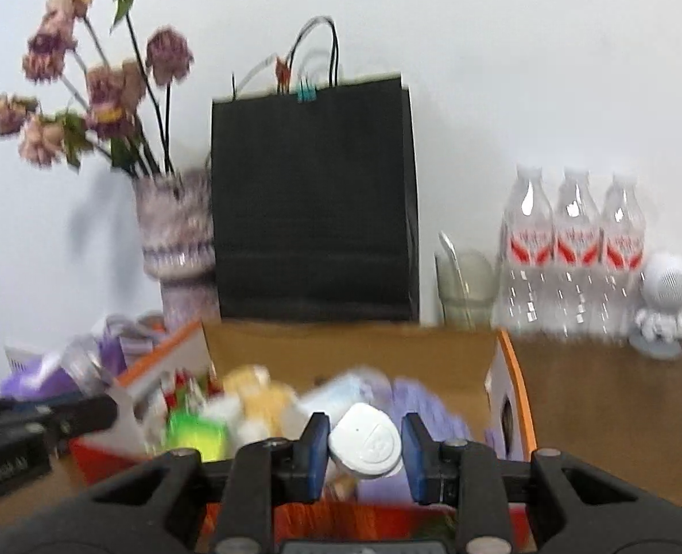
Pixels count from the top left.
Operator: Nearer to camera: the spot at pixel x=626, y=295, or the spot at pixel x=681, y=388?
Robot: the spot at pixel x=681, y=388
Operator: how far away is the spot at pixel x=369, y=273 from the camera in this shot
Robot: 48.2 centimetres
Operator: The spot at pixel x=675, y=325 and the spot at pixel x=396, y=395: which is further from the camera?
Robot: the spot at pixel x=675, y=325
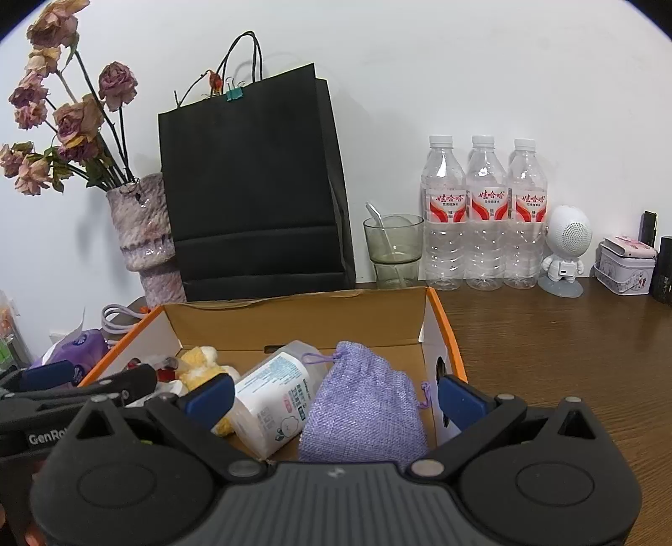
Operator: Nearer to camera: the spot at pixel x=500, y=427, or the spot at pixel x=443, y=199?
Robot: the spot at pixel x=500, y=427
Operator: how far away is the spot at pixel x=382, y=47 from the camera in this shot
Robot: 33.3 centimetres
Operator: The spot at pixel x=139, y=279 and the spot at pixel x=252, y=194: which is further from the camera?
Robot: the spot at pixel x=139, y=279
